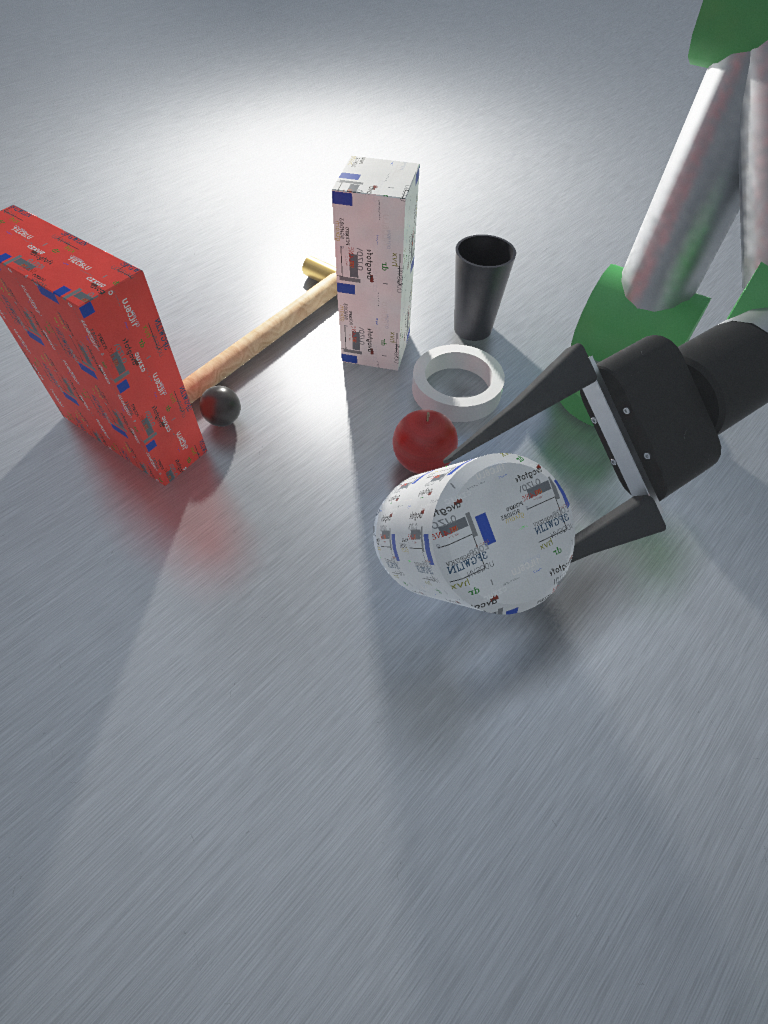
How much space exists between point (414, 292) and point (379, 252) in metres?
0.216

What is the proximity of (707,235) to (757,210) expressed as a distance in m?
0.058

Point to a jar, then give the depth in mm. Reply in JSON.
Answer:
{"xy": [478, 533], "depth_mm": 294}

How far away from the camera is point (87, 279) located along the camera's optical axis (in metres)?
0.423

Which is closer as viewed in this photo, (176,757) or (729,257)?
(176,757)

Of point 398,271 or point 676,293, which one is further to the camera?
point 398,271

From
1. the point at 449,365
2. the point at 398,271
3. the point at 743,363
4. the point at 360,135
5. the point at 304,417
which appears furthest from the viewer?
the point at 360,135

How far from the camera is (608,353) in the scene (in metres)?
0.572

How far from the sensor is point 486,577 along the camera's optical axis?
0.966ft

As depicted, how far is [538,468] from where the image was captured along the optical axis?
1.014 feet

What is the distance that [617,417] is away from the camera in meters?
0.389

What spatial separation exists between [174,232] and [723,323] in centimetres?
75.8

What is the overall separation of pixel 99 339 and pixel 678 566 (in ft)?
1.733

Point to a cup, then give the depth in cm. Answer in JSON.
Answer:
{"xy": [480, 283], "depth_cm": 63.9}

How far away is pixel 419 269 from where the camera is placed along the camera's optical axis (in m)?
0.801

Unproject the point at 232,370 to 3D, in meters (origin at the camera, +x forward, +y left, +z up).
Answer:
(0.658, 0.175, 0.163)

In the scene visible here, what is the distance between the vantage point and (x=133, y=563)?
52.1 cm

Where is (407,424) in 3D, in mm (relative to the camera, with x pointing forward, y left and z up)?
(550, -23, 84)

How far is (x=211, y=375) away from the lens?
2.092 ft
